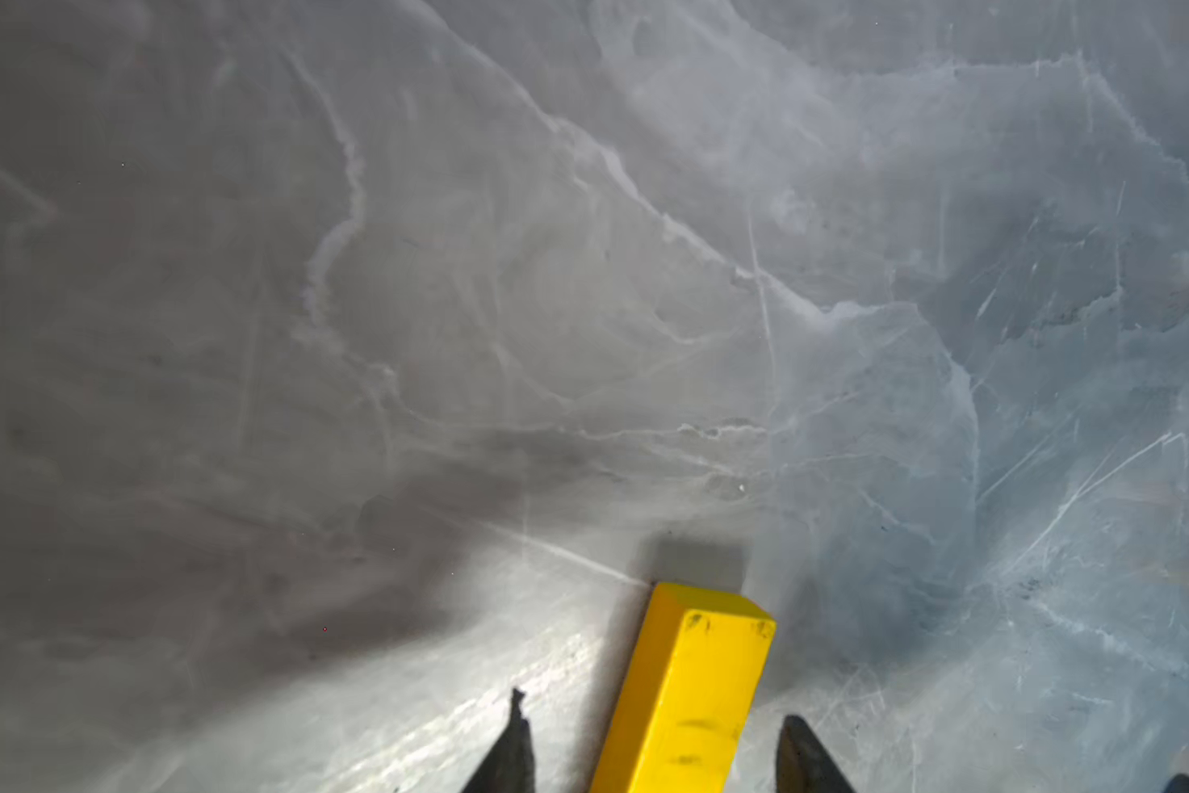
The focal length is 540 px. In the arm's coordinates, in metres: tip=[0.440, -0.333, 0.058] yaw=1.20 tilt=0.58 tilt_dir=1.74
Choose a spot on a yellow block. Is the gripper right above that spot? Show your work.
Yellow block: pixel (696, 669)
Where the gripper would land: (584, 645)
Gap right in the picture ~ 0.021 m
Gap up in the picture ~ -0.004 m
Picture right, in the arm's axes = (cos(yaw), sin(yaw)) = (cos(1.20), sin(1.20)) = (0.362, 0.932)
Picture up, in the arm's axes = (-sin(yaw), cos(yaw)) = (-0.932, 0.362)
Move = gap right * picture right + gap up * picture up = 0.021 * (0.362, 0.932) + (-0.004) * (-0.932, 0.362) = (0.011, 0.018) m
New position = tip + move = (0.440, -0.333) + (0.011, 0.018) = (0.451, -0.315) m
Distance to move = sqrt(0.011**2 + 0.018**2) = 0.021 m
Lined up (within 0.02 m)? 0.021 >= 0.02, so no
